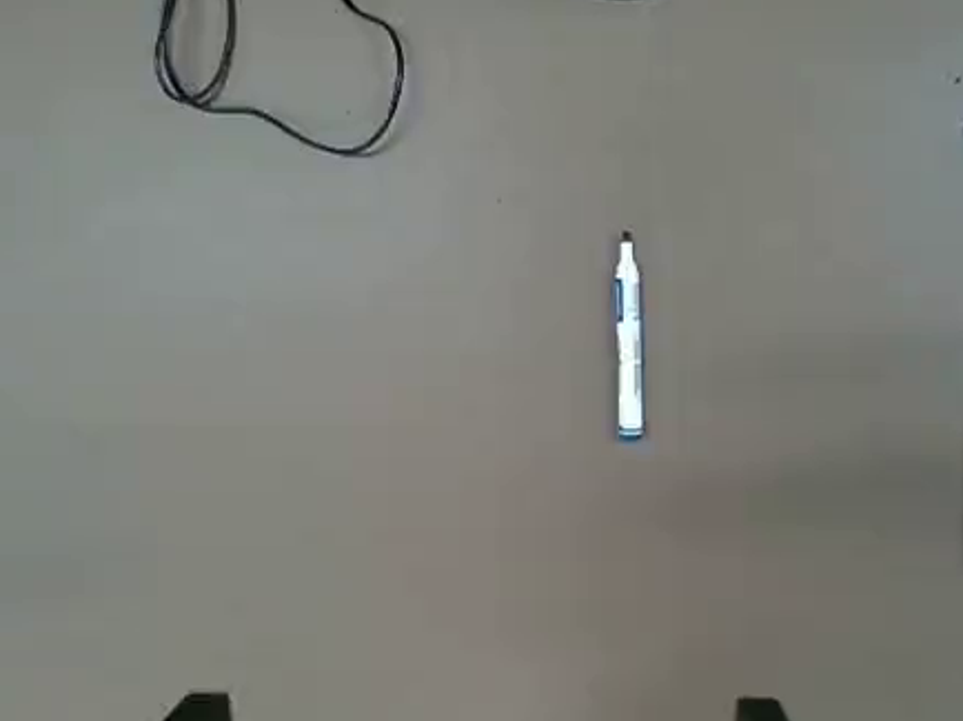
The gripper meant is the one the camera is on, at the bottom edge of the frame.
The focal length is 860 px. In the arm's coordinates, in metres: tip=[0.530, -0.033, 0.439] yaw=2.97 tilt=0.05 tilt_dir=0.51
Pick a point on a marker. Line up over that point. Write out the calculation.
Marker: pixel (626, 273)
Where the gripper would land: (557, 405)
Error right in the image ≈ 0.046 m
Error up in the image ≈ 0.088 m
Image right, in the arm's axes = (cos(yaw), sin(yaw)) = (cos(2.97), sin(2.97)) = (-0.985, 0.171)
Image up, in the arm's axes = (-sin(yaw), cos(yaw)) = (-0.171, -0.985)
Move = error right * image right + error up * image up = 0.046 * (-0.985, 0.171) + 0.088 * (-0.171, -0.985) = (-0.060, -0.079) m
Target = tip + move = (0.530, -0.033) + (-0.060, -0.079) = (0.470, -0.112) m
Length of the move = sqrt((-0.060)^2 + (-0.079)^2) = 0.099 m
Lined up before the move (within 0.02 m)? 0.099 >= 0.02, so no
